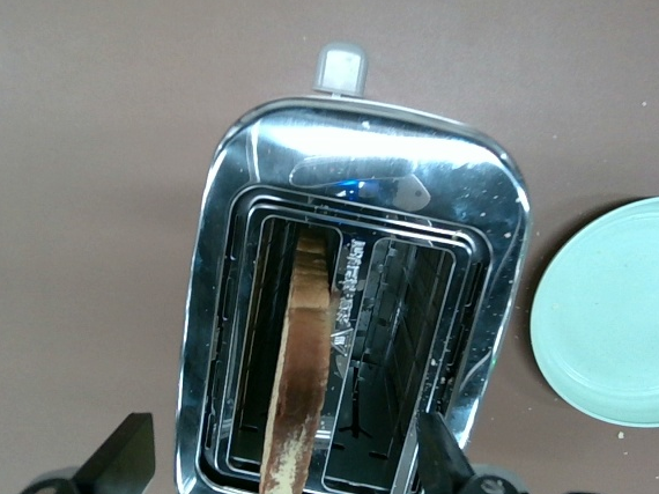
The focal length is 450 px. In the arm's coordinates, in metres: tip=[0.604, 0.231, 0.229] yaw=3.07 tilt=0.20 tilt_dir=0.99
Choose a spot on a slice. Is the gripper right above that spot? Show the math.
Slice: at (301, 380)
Going straight down, the gripper lands at: (291, 408)
Error right in the image ~ 0.003 m
Error up in the image ~ 0.010 m
Image right, in the arm's axes = (cos(yaw), sin(yaw)) = (cos(3.07), sin(3.07)) = (-0.997, 0.072)
Image up, in the arm's axes = (-sin(yaw), cos(yaw)) = (-0.072, -0.997)
Move = error right * image right + error up * image up = 0.003 * (-0.997, 0.072) + 0.010 * (-0.072, -0.997) = (-0.004, -0.010) m
Target = tip + move = (0.604, 0.231) + (-0.004, -0.010) = (0.600, 0.221) m
Distance to move = sqrt((-0.004)**2 + (-0.010)**2) = 0.011 m
Lined up (within 0.02 m)? 0.011 < 0.02, so yes
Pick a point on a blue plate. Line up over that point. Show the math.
Blue plate: at (606, 316)
Going straight down, the gripper lands at: (291, 408)
Error right in the image ~ 0.235 m
Error up in the image ~ -0.054 m (measured parallel to the ground, though from here the point appears above the landing spot)
Image right, in the arm's axes = (cos(yaw), sin(yaw)) = (cos(3.07), sin(3.07)) = (-0.997, 0.072)
Image up, in the arm's axes = (-sin(yaw), cos(yaw)) = (-0.072, -0.997)
Move = error right * image right + error up * image up = 0.235 * (-0.997, 0.072) + (-0.054) * (-0.072, -0.997) = (-0.230, 0.071) m
Target = tip + move = (0.604, 0.231) + (-0.230, 0.071) = (0.374, 0.302) m
Distance to move = sqrt((-0.230)**2 + 0.071**2) = 0.241 m
Lined up before moving (within 0.02 m)? 0.241 >= 0.02, so no
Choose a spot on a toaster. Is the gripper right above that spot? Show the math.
Toaster: at (413, 200)
Going straight down, the gripper lands at: (291, 408)
Error right in the image ~ 0.048 m
Error up in the image ~ 0.073 m
Image right, in the arm's axes = (cos(yaw), sin(yaw)) = (cos(3.07), sin(3.07)) = (-0.997, 0.072)
Image up, in the arm's axes = (-sin(yaw), cos(yaw)) = (-0.072, -0.997)
Move = error right * image right + error up * image up = 0.048 * (-0.997, 0.072) + 0.073 * (-0.072, -0.997) = (-0.053, -0.069) m
Target = tip + move = (0.604, 0.231) + (-0.053, -0.069) = (0.551, 0.162) m
Distance to move = sqrt((-0.053)**2 + (-0.069)**2) = 0.087 m
Lined up (within 0.02 m)? 0.087 >= 0.02, so no
